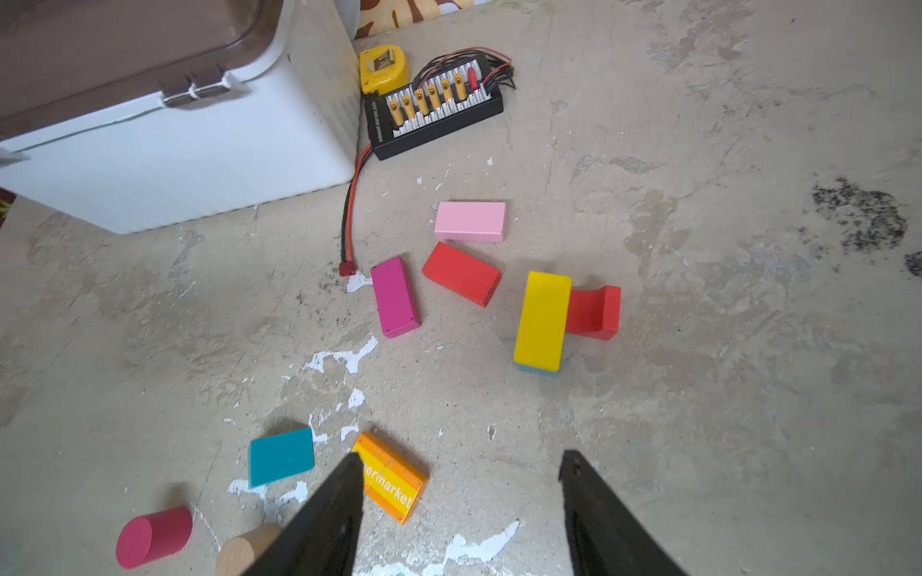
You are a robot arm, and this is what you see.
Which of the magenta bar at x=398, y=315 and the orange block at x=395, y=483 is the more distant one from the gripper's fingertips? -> magenta bar
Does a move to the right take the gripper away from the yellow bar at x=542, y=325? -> nope
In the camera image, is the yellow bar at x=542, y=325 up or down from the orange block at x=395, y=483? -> up
